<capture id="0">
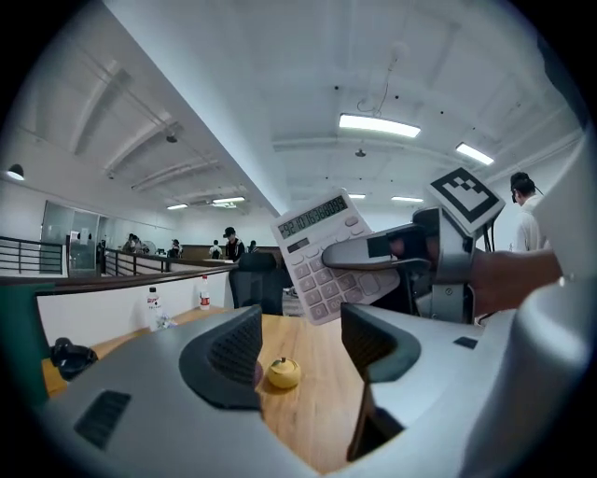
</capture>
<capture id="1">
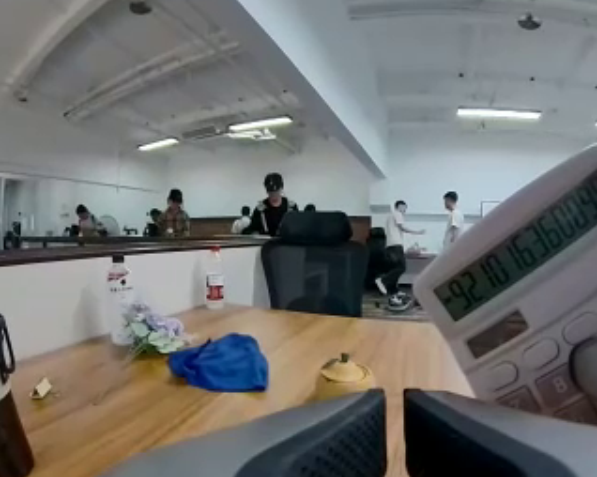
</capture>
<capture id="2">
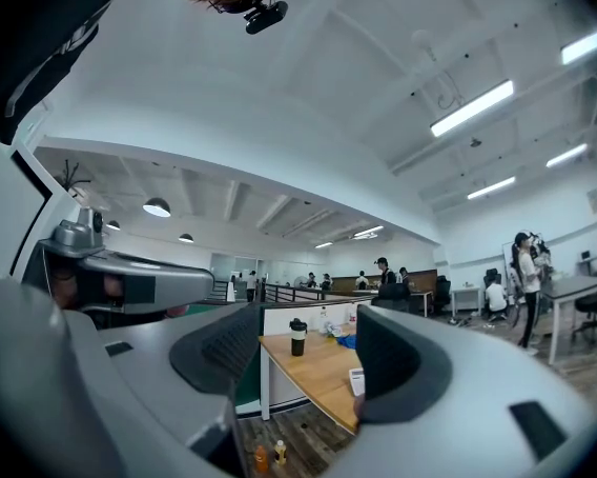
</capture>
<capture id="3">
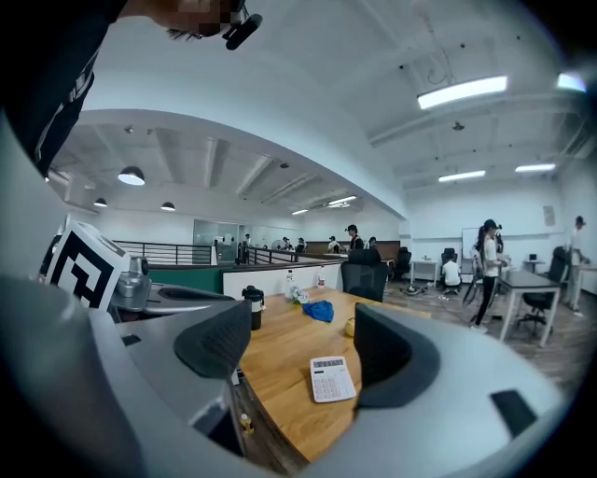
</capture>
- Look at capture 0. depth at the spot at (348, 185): 4.21m
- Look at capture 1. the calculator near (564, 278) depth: 0.08m
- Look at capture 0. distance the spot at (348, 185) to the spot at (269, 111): 3.13m
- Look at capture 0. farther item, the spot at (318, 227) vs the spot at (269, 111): The spot at (269, 111)
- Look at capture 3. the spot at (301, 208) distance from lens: 5.46m
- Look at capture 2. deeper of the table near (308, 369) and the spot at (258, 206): The spot at (258, 206)
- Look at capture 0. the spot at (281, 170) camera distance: 3.35m
